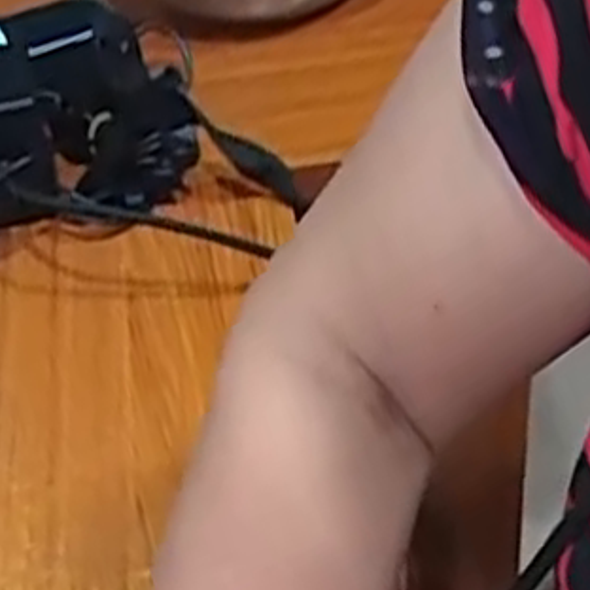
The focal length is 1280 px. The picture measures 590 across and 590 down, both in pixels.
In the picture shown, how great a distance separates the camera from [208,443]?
0.37 metres

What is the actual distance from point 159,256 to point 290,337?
30.1cm

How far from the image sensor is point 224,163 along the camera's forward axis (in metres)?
0.72

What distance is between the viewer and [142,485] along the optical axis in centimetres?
54.1

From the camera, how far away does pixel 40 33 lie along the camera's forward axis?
745 millimetres

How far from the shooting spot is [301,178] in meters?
0.70

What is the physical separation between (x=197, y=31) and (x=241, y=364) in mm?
476

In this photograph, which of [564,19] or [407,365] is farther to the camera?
[407,365]

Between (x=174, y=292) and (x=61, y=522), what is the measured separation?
14.9 cm

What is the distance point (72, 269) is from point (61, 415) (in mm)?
107

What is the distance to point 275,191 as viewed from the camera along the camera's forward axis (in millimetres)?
687

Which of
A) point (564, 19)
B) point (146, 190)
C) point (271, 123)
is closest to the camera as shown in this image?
point (564, 19)

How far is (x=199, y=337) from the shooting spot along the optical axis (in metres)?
0.61

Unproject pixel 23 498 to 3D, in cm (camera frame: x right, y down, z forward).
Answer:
(-11.7, 8.8, 54.4)

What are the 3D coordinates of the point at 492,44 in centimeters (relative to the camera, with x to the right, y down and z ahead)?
(4.4, -5.6, 29.4)

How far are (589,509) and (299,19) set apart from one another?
1.854 feet

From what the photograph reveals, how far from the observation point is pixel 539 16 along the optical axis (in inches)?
11.22

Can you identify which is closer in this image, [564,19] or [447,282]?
[564,19]

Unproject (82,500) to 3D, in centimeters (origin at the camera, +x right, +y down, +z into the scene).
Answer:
(-9.2, 8.8, 54.2)

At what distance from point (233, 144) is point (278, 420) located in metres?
0.34

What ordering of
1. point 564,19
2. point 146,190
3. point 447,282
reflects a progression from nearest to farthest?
point 564,19
point 447,282
point 146,190

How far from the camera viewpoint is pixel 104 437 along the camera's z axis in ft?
1.86

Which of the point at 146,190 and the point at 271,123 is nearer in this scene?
the point at 146,190
